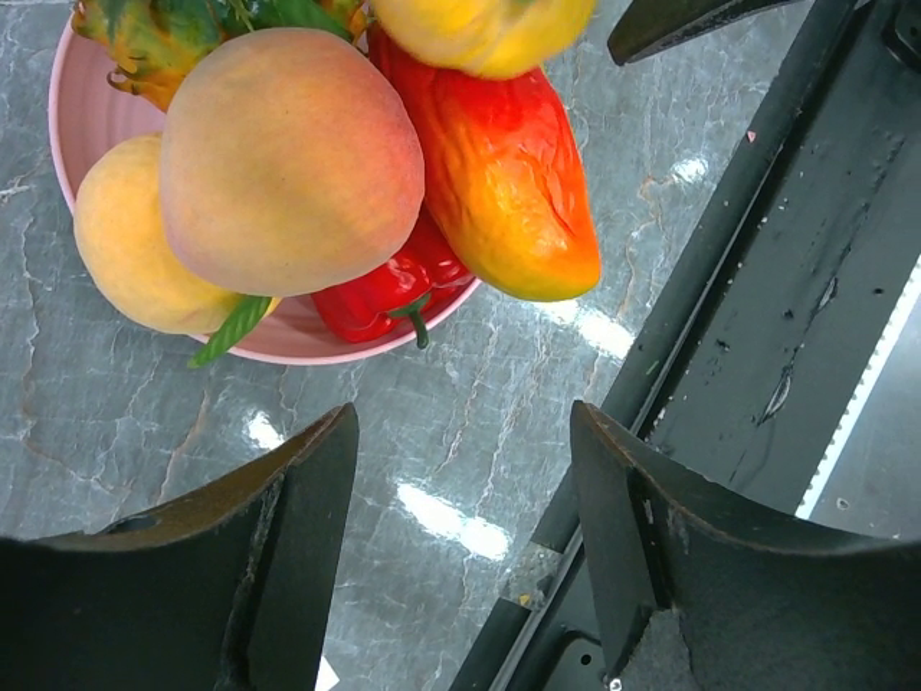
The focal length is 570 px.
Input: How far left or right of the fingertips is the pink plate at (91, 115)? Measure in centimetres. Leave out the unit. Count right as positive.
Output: -15.7
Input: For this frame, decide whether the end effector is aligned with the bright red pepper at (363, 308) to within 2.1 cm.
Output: No.
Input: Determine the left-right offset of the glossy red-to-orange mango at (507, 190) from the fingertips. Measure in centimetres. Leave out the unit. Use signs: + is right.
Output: 1.4
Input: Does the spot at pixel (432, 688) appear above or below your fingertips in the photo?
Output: Below.
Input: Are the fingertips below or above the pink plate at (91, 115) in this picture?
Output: Below.
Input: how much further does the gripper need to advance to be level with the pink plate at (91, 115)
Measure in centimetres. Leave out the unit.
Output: 14.4
